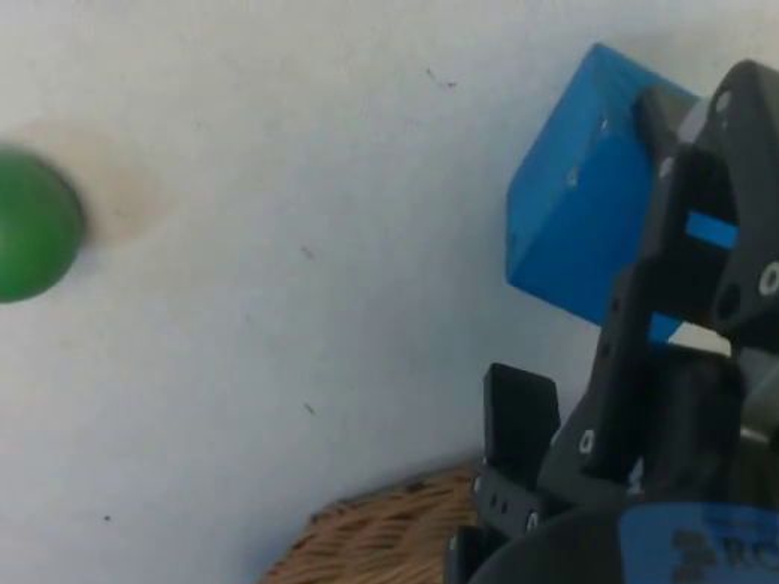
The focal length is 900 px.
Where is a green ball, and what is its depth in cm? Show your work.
Location: (41, 212)
Edges: (42, 162), (42, 292)
Size in the image = 292 - 162 = 130 px
Physical size ≈ 3.7 cm
Depth = focal length * physical size / size in the image = 900 * 3.7 / 130 = 25.6 cm
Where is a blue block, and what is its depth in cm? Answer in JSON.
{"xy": [578, 193], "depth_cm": 20.3}
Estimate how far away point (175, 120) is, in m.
0.261
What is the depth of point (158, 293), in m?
0.302
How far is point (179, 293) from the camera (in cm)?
30.2
